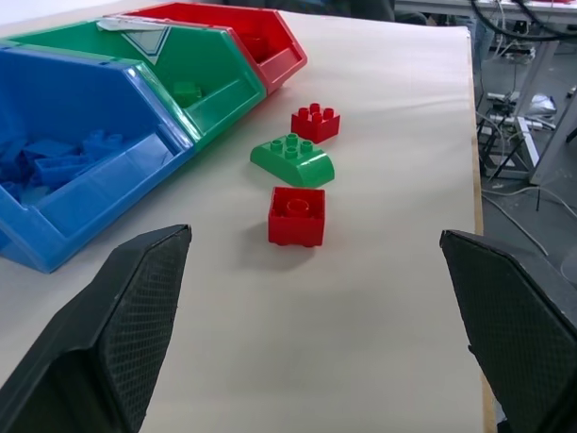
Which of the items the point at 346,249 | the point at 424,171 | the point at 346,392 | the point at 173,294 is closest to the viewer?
the point at 173,294

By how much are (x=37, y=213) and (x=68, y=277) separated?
47 mm

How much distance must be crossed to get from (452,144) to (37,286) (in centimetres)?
33.5

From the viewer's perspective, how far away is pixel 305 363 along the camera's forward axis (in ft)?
0.529

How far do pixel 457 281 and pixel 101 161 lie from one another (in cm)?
18.6

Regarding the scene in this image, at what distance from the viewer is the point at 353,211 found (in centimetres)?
25.5

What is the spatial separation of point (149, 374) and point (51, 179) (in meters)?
0.201

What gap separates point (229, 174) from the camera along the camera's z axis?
0.938 ft

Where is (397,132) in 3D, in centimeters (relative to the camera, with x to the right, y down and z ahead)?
(10.6, -8.1, 35.8)

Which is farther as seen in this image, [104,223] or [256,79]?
[256,79]

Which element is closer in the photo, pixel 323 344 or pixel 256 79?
pixel 323 344

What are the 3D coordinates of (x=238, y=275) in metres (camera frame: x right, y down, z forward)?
(-0.028, 0.033, 0.204)

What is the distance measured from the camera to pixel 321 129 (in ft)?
1.064

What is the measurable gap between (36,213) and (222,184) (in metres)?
0.130

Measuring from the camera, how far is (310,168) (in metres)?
0.263

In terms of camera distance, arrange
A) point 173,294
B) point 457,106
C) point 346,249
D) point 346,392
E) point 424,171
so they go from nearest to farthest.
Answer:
point 173,294 < point 346,392 < point 346,249 < point 424,171 < point 457,106

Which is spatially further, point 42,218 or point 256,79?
point 256,79

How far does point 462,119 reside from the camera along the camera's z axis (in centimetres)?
38.7

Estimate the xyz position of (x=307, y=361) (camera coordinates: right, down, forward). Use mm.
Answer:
(8, 64, 162)

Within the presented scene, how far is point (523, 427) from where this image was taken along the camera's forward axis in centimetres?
6.8

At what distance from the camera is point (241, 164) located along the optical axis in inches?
11.69

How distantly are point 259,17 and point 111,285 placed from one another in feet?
1.404

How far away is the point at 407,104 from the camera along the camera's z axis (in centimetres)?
41.5
